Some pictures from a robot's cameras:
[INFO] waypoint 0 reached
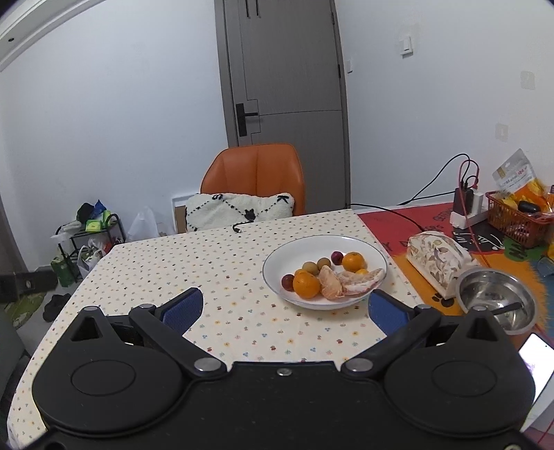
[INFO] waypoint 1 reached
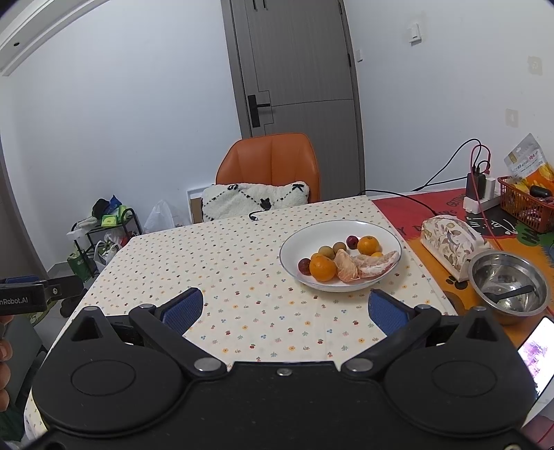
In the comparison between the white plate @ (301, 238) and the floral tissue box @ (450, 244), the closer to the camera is the floral tissue box.
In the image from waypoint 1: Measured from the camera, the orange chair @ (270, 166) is 115.6 cm away.
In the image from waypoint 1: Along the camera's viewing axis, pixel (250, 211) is 105.3 cm out.
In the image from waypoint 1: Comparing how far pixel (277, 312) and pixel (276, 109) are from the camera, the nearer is pixel (277, 312).
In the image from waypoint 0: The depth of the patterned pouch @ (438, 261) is 37.7 cm.
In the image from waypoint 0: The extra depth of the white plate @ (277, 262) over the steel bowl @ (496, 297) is 17.5 cm.
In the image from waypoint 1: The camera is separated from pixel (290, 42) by 151.2 cm.
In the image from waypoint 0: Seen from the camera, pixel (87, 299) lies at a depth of 43.2 cm.
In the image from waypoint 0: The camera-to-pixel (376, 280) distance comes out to 36.5 cm.
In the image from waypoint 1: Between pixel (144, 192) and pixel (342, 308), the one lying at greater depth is pixel (144, 192).
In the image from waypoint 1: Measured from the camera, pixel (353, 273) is 38.0 cm away.
